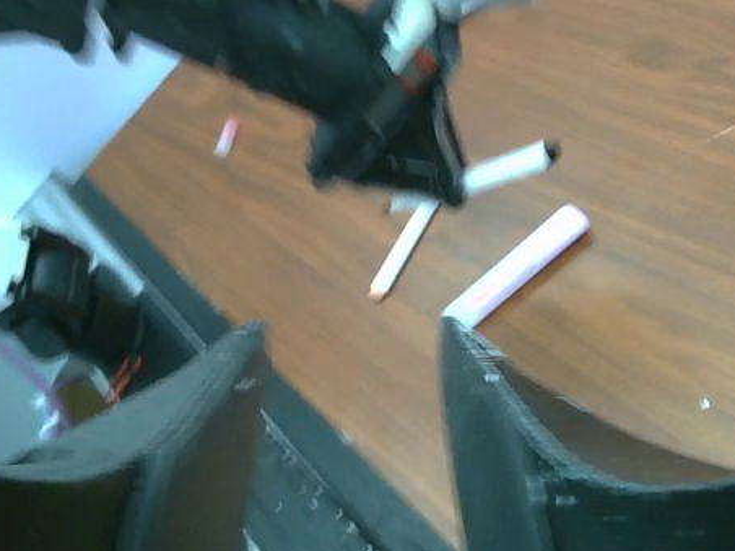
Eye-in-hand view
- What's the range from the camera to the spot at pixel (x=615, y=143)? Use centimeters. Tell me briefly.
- Roughly 46.4 centimetres from the viewpoint.
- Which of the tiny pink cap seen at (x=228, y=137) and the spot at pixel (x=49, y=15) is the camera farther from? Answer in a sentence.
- It's the tiny pink cap seen at (x=228, y=137).
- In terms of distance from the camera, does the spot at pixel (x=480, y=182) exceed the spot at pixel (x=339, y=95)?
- yep
